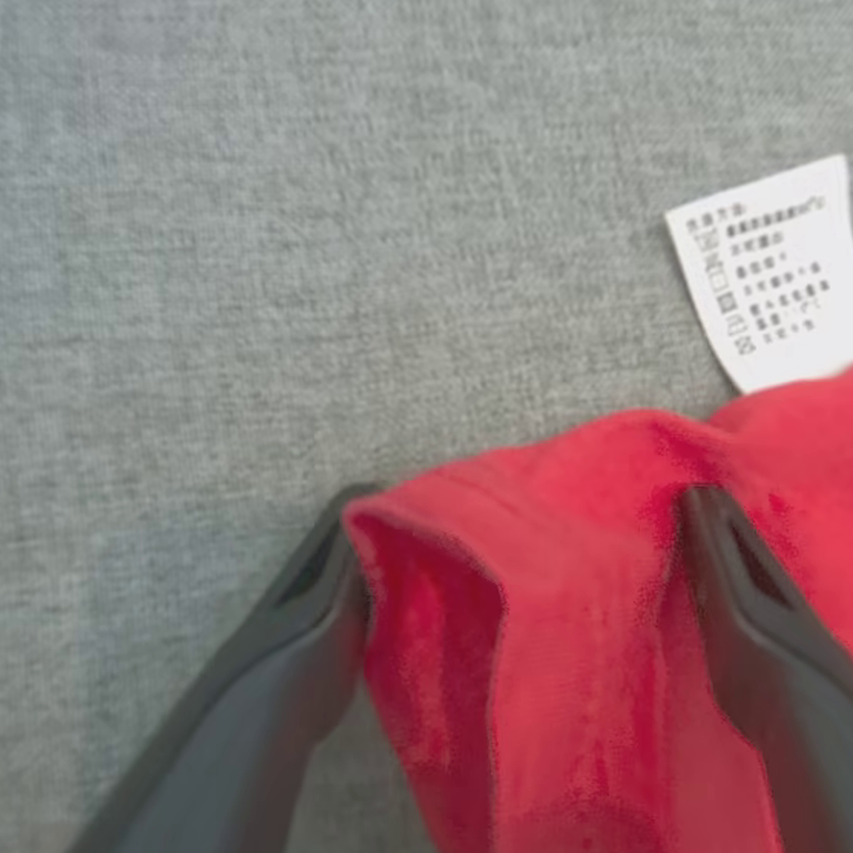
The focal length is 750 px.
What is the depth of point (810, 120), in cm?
11.4
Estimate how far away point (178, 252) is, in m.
0.095
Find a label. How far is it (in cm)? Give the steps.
Position in the image: (780, 269)
Opposite edges: (751, 182), (818, 377)
Size in pixels = sqrt((818 - 751)^2 + (377 - 182)^2) = 206 px
Actual size ≈ 3.0 cm
Distance = focal length * actual size / size in pixels = 750 * 3.0 / 206 = 10.9 cm
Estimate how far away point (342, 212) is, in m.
0.099
